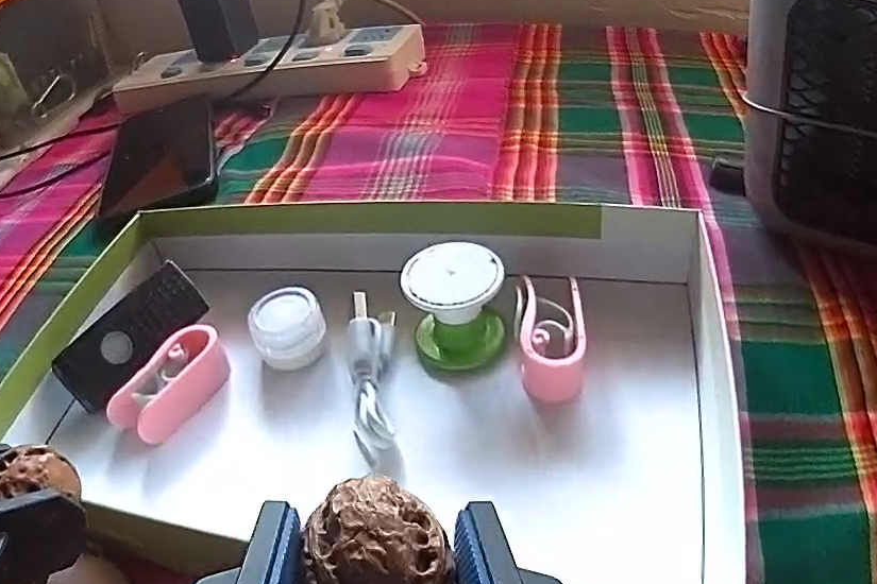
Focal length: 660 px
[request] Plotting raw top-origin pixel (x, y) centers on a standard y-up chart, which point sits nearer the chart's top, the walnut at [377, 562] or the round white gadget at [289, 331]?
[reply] The walnut.
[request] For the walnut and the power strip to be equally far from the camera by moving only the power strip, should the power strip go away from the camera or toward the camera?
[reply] Toward the camera.
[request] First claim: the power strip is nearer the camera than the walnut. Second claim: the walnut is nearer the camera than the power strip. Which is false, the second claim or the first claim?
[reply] The first claim.
